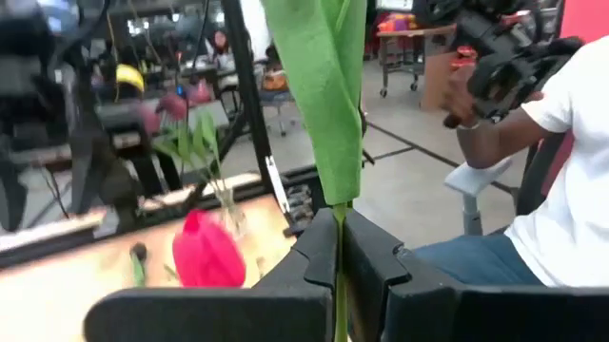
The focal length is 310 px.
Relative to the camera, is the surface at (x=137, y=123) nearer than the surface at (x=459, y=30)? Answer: yes
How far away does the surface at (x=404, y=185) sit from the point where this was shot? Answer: about 2623 mm
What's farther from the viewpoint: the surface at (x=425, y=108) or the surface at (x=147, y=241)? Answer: the surface at (x=425, y=108)
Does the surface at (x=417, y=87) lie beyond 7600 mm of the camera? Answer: no
